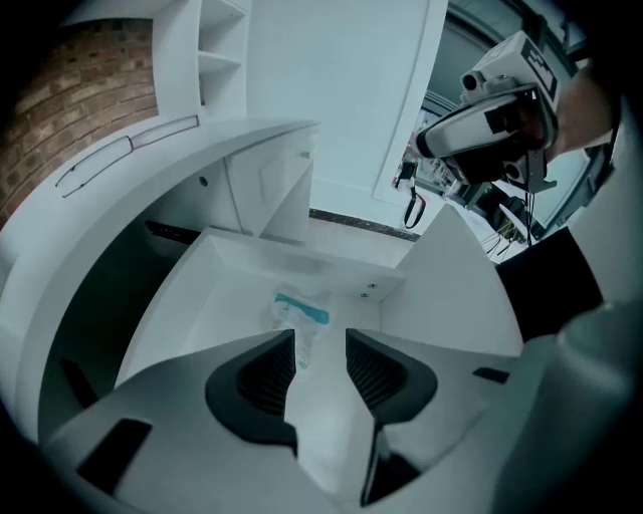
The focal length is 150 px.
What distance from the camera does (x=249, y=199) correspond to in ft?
0.659

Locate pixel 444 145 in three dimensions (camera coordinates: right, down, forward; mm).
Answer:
(100, -93, 88)

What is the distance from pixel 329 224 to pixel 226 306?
43.68 inches

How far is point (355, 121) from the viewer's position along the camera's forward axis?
2.334 feet

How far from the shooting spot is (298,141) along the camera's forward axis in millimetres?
334

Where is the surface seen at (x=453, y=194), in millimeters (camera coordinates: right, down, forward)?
(1289, -623, 1158)

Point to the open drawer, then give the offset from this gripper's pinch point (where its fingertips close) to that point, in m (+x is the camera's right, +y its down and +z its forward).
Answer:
(452,272), offset (0.111, -0.039, 0.004)

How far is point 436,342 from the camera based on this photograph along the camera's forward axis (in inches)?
4.27

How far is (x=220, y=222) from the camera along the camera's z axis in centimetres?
20.3

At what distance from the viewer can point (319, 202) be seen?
114.3cm

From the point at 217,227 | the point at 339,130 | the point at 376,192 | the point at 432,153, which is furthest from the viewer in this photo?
the point at 376,192

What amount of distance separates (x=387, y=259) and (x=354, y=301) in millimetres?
984

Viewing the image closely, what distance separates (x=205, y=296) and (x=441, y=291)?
31.4cm

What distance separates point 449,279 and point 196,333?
324mm

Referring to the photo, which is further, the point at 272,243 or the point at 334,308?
the point at 334,308

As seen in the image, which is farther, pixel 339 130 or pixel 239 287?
pixel 339 130

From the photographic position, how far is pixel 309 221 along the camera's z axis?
123.2cm

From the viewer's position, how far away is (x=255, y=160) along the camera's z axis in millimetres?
183
